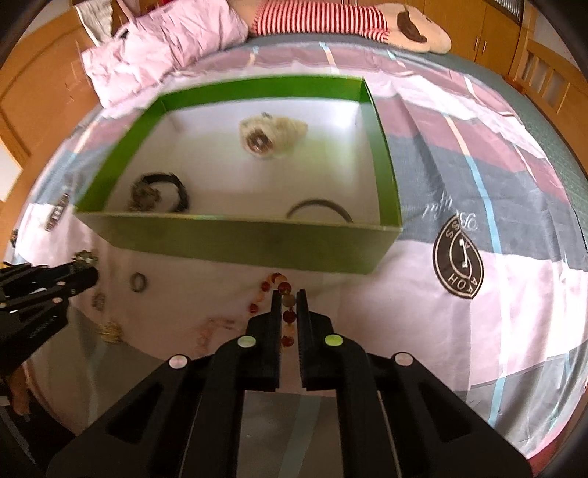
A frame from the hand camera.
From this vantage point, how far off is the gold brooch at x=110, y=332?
Maybe 15.2 cm.
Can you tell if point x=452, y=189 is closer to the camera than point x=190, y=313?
no
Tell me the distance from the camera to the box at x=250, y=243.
Roughly 14.7 cm from the viewpoint.
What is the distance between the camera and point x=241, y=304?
Approximately 17.2 cm.
